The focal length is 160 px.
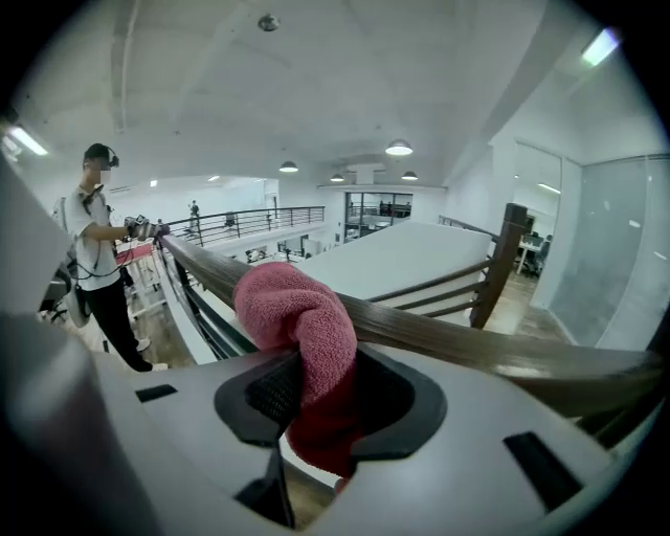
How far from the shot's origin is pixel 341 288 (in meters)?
2.131

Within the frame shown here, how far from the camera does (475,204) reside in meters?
2.275

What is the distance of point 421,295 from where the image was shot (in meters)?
1.563

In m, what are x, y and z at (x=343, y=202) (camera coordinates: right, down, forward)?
(0.677, -3.509, 8.432)

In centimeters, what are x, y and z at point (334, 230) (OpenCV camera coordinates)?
(16.5, -206.2, 917.1)

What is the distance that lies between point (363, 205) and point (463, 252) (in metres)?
7.548

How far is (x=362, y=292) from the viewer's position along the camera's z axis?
6.469 feet

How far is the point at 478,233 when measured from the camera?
114.6 cm

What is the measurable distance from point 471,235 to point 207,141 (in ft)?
19.619

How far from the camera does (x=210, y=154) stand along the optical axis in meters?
3.341

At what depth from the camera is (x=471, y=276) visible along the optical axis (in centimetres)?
124.8

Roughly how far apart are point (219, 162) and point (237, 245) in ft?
9.038

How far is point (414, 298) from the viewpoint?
1615 millimetres

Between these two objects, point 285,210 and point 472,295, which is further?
point 285,210

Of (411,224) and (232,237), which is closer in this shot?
(411,224)

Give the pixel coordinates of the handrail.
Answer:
(471, 340)

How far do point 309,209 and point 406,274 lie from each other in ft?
23.799

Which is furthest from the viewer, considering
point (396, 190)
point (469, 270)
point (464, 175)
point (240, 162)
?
point (396, 190)
